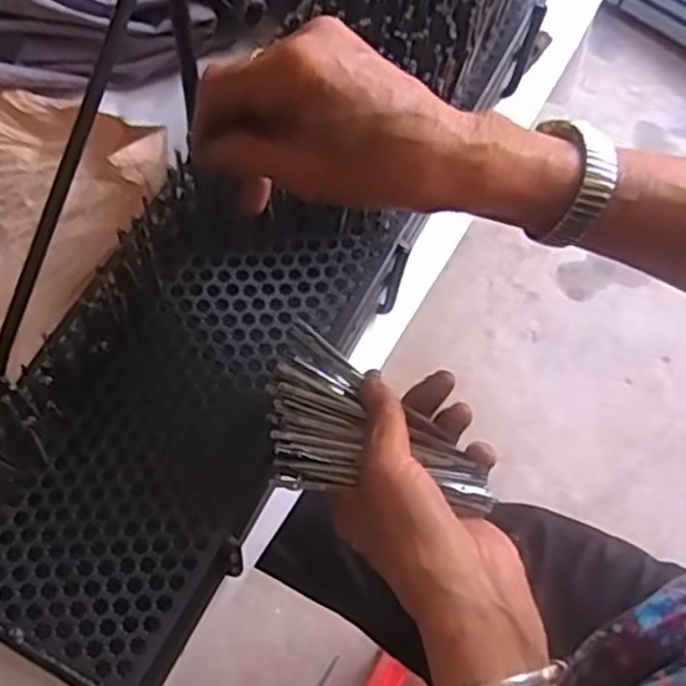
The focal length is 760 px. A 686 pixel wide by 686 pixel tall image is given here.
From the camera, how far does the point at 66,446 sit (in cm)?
38.9

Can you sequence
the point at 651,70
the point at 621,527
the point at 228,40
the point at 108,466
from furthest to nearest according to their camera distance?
the point at 651,70 > the point at 621,527 > the point at 228,40 > the point at 108,466

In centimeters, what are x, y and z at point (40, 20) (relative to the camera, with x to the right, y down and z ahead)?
(-22.5, -23.5, 57.0)

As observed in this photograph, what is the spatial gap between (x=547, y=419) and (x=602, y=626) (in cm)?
71.7

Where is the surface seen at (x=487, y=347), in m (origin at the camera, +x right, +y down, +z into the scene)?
(0.222, 0.013, 1.223)

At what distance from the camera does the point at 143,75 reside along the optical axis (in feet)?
1.979

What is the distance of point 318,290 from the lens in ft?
1.476

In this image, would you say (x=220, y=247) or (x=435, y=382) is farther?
(x=220, y=247)

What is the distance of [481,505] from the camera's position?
14.49 inches

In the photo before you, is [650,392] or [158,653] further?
[650,392]

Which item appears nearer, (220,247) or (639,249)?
(639,249)

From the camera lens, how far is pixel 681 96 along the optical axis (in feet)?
4.880

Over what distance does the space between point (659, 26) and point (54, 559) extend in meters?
1.517

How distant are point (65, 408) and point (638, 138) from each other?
1.366 m

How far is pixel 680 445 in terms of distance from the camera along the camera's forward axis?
3.876 feet

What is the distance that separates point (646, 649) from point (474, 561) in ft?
0.682

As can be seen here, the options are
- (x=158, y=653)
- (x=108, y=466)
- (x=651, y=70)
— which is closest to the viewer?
(x=158, y=653)

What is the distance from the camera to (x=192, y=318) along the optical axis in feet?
1.390

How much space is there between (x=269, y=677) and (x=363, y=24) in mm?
799

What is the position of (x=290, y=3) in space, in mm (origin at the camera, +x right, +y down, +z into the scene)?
(-44, -264, 630)

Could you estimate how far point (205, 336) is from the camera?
42.2 cm

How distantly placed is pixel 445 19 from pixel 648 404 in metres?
0.861

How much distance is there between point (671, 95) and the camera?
1488 millimetres
